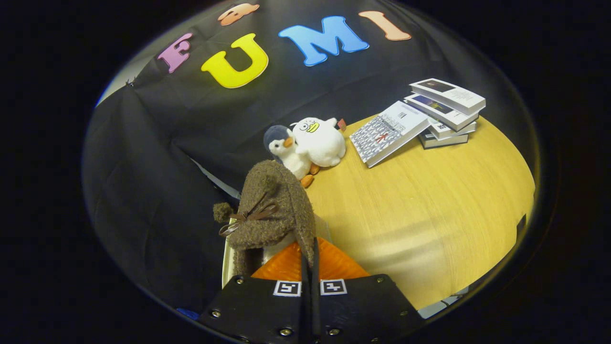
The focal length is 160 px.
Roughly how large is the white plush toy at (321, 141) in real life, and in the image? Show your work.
Actual span: about 15.4 cm
Edges: (297, 146), (343, 137)
Span in pixels = sqrt((343 - 297)^2 + (146 - 137)^2) = 47 px
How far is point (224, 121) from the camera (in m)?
0.69
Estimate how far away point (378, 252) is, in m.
0.30
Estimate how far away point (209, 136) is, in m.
0.73
